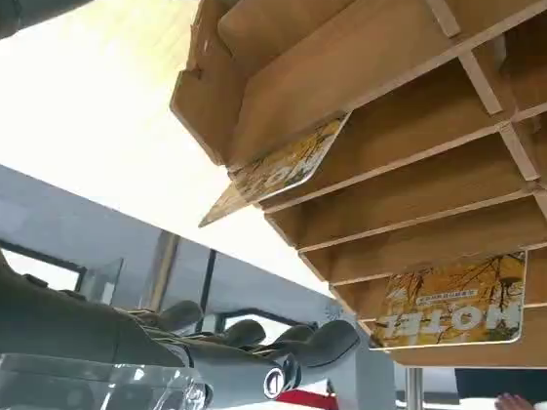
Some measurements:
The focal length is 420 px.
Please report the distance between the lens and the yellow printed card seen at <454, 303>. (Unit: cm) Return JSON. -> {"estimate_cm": 15.2}
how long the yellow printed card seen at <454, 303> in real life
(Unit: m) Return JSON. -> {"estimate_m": 0.052}
